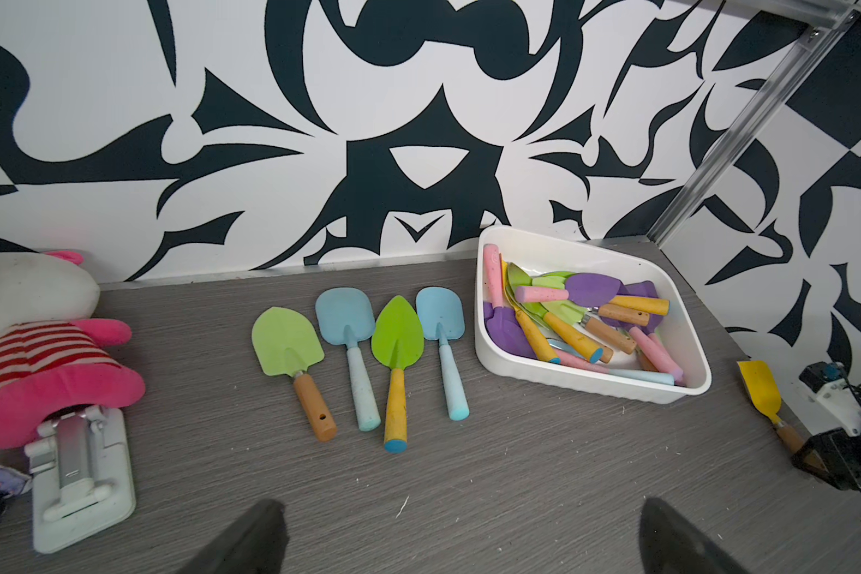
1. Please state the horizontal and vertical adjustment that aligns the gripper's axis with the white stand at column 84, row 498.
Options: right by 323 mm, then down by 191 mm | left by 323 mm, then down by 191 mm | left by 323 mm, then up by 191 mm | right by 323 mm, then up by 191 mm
left by 323 mm, then down by 191 mm
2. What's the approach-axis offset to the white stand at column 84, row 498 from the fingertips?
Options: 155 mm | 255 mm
155 mm
